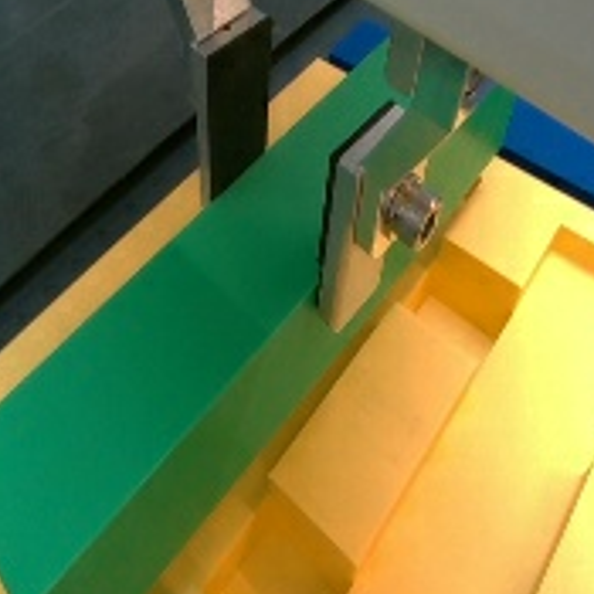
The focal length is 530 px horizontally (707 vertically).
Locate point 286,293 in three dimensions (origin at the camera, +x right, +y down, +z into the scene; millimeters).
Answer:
(-3, 0, 133)

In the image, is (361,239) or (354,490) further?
(354,490)

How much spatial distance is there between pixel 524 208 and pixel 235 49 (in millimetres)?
139

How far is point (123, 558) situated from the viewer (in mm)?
112

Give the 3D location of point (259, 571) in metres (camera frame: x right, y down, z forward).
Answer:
(-0.012, 0.067, 0.169)

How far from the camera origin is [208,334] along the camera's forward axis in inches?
4.95

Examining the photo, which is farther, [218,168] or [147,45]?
[147,45]

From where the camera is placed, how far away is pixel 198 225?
0.470 feet

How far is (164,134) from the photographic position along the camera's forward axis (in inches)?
12.49

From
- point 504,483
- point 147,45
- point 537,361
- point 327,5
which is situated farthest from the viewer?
point 327,5

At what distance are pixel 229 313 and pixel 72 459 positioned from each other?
0.144 feet

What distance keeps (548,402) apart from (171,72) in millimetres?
247

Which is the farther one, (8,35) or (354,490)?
(8,35)

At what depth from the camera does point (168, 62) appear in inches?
12.65

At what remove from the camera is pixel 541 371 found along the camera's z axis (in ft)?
0.631

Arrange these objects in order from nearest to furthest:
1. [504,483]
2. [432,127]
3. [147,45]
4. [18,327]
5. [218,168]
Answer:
1. [432,127]
2. [218,168]
3. [504,483]
4. [18,327]
5. [147,45]

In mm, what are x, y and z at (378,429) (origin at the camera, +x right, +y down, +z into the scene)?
(25, 32, 169)

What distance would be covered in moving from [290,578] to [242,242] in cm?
8.5

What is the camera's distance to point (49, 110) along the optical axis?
279 millimetres

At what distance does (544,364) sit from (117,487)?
15.3cm

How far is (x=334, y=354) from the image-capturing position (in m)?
0.164

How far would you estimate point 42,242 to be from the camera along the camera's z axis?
273 mm

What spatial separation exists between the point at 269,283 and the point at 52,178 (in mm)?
195
